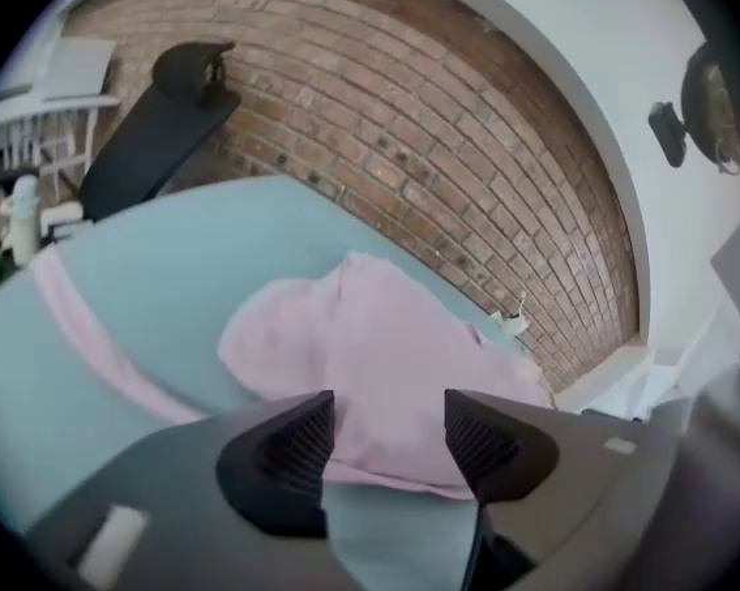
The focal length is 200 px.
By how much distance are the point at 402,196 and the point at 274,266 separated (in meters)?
0.408

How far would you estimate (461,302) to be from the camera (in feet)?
1.881

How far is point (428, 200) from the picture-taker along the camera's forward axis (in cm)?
49.5

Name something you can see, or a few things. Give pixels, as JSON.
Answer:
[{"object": "pink shirt", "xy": [376, 352]}]

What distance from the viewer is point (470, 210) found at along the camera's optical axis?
0.494m

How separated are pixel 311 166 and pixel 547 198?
700 millimetres

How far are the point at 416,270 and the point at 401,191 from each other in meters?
0.221

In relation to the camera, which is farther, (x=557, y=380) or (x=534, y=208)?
(x=557, y=380)

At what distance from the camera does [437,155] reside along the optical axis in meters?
0.428

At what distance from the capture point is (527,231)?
496mm

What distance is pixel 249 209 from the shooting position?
282mm

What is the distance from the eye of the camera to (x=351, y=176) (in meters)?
0.480

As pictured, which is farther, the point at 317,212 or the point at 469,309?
the point at 469,309

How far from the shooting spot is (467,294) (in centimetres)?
64.5

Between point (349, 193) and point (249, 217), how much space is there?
31.2cm

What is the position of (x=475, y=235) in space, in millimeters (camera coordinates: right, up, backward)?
(316, 184, -530)

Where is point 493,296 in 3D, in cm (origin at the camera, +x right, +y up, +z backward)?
(45.3, -0.4, -63.9)
